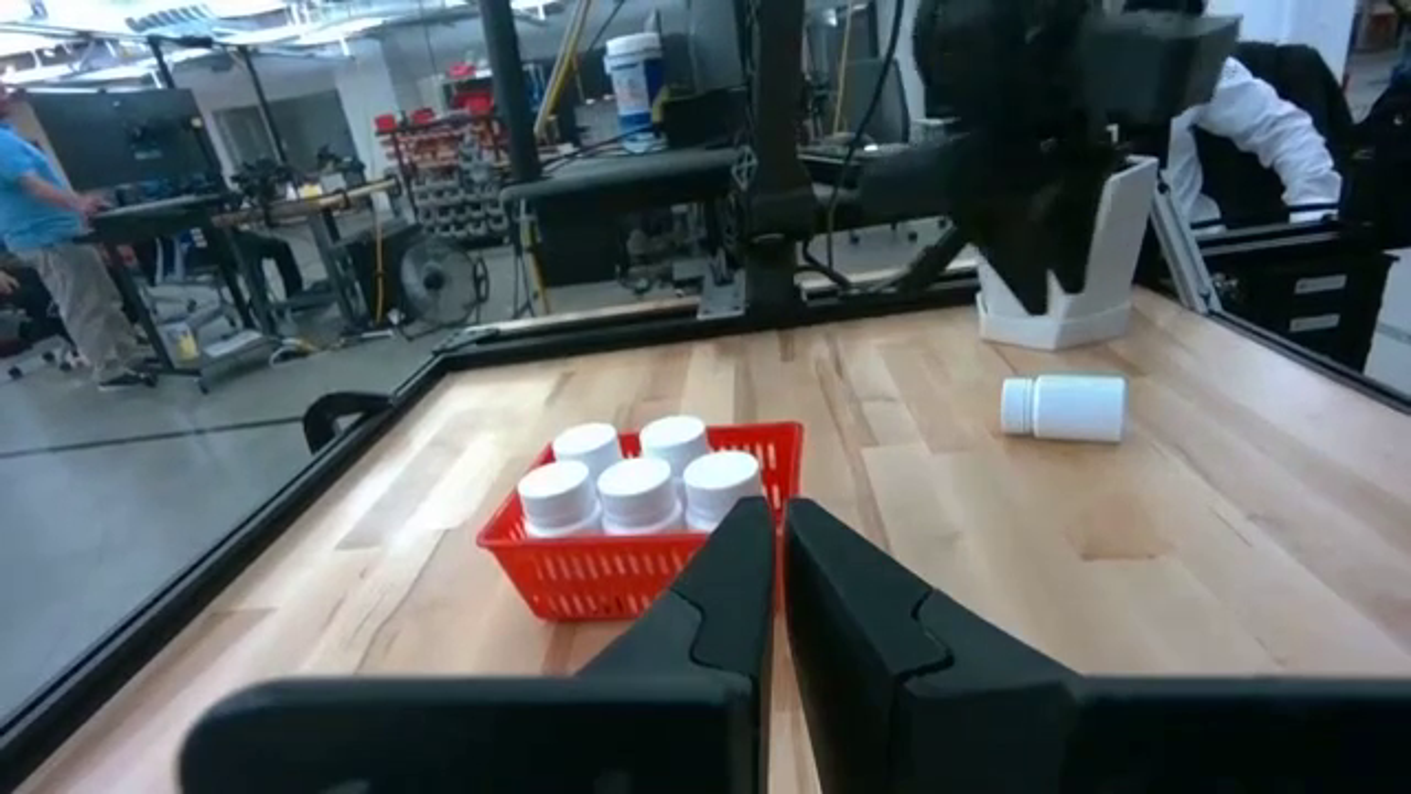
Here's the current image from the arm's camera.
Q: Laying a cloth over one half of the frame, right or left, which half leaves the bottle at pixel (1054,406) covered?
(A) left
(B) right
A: B
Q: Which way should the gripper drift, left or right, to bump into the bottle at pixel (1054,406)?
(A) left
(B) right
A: B
